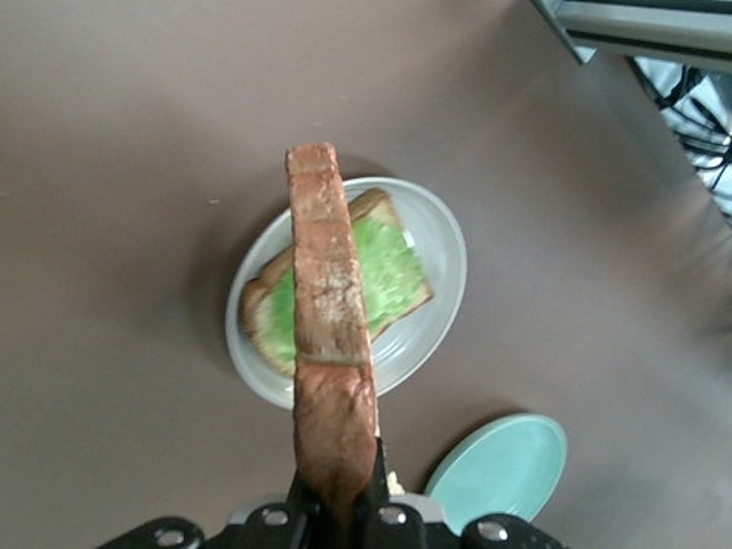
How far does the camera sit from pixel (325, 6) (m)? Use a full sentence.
The estimated depth of pixel (325, 6) from the camera is 0.374 m.
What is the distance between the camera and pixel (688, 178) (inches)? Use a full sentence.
In camera coordinates, pixel (688, 178) has a depth of 25.1 in.
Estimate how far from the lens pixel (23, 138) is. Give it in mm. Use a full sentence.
Pixel (23, 138) appears at a camera distance of 329 mm.
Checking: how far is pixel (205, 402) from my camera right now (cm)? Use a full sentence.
Pixel (205, 402) has a depth from the camera of 46.6 cm.
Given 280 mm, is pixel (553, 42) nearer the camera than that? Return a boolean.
false
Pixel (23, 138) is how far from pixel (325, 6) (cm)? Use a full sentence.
The distance of pixel (325, 6) from pixel (23, 138) is about 19.6 cm.
